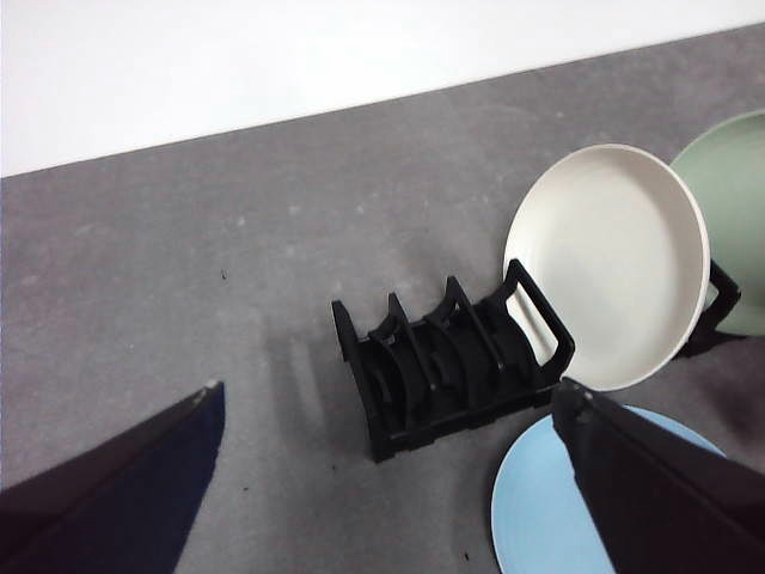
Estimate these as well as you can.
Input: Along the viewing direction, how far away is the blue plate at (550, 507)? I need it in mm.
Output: 425
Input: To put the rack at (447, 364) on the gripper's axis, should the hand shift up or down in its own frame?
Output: down
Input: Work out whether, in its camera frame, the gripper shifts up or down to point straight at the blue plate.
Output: down
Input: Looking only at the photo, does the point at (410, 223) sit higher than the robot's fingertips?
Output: yes
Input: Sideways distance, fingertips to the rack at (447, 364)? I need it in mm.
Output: 51 to the right
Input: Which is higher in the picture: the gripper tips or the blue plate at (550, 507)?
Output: the gripper tips
